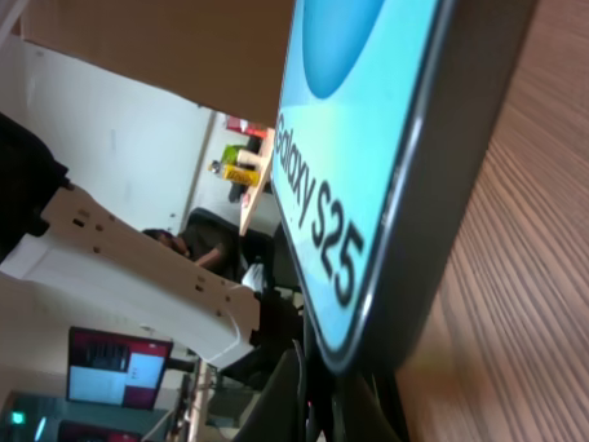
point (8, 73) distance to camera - 2.65 m
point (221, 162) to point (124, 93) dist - 0.87 m
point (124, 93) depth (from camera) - 2.74 m
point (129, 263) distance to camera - 0.32 m
